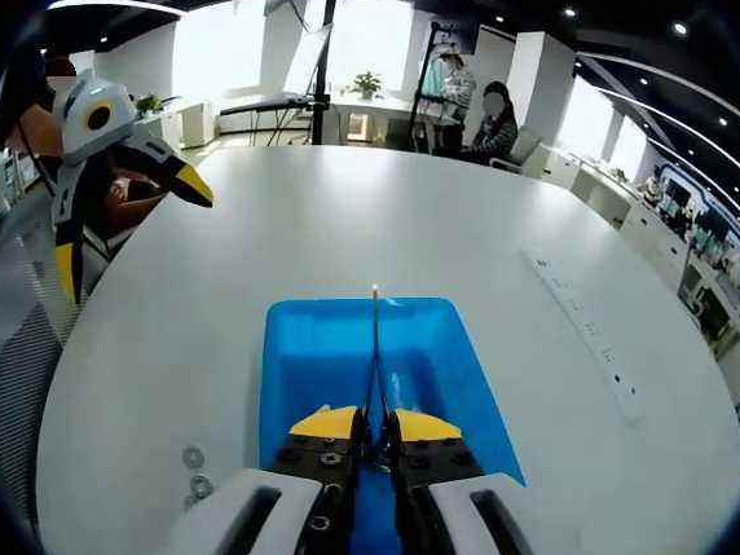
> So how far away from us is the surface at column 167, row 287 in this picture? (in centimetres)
22.2 cm
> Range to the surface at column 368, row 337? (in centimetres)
18.8 cm
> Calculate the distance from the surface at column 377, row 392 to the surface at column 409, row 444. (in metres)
0.106 m
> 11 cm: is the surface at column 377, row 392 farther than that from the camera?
yep
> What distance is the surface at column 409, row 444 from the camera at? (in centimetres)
7.5 cm
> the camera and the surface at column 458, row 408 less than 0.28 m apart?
yep
